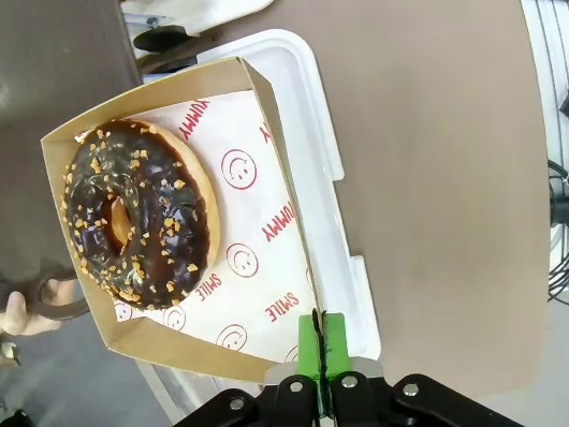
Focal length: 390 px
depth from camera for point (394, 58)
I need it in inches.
16.0 inches
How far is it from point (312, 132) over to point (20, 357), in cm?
214.7 centimetres
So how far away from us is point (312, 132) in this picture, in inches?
16.6 inches
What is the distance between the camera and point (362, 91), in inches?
16.6 inches
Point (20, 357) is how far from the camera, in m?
1.701 metres
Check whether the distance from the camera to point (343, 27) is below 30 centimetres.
nope
